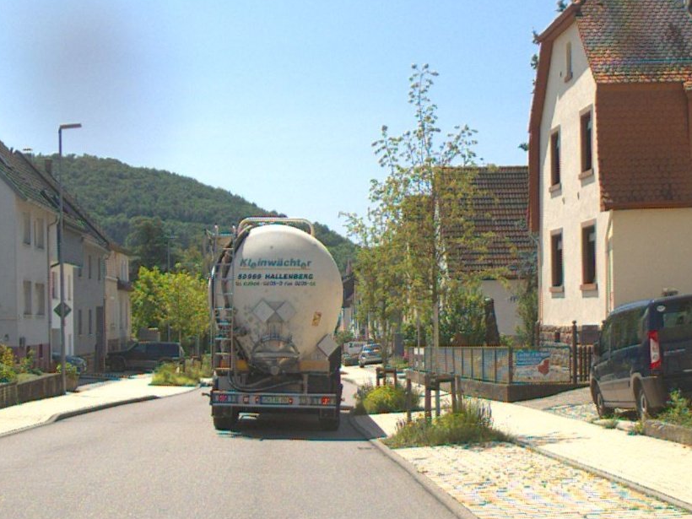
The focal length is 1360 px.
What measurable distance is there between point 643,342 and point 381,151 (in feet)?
16.8

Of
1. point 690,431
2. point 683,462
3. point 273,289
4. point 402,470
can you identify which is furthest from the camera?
point 273,289

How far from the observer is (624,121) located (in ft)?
110

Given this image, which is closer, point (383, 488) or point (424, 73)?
point (383, 488)

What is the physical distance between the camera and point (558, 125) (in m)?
39.2

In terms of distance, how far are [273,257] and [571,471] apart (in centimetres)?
986

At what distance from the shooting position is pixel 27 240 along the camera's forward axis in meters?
56.1

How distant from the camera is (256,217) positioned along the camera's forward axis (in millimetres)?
25259

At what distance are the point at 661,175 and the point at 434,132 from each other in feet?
42.9

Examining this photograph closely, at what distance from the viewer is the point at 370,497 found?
13957mm

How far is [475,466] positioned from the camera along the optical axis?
17.1 m

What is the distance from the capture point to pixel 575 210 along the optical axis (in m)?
37.3

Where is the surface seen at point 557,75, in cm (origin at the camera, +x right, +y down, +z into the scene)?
(607, -501, 3955)

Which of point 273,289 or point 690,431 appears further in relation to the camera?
point 273,289

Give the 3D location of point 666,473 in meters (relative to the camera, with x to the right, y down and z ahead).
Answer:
(3.51, 2.24, 14.88)

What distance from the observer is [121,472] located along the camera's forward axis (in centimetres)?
1665

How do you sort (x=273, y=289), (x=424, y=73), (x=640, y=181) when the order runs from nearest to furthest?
1. (x=424, y=73)
2. (x=273, y=289)
3. (x=640, y=181)

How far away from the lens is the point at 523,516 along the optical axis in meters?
12.0

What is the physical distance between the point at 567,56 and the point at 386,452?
20.5 metres

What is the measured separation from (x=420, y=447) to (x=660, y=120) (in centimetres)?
1577

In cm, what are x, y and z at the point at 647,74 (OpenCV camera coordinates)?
(740, -430, 3382)

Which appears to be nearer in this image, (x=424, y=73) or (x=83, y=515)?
(x=83, y=515)

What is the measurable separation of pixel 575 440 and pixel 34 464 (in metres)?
7.86
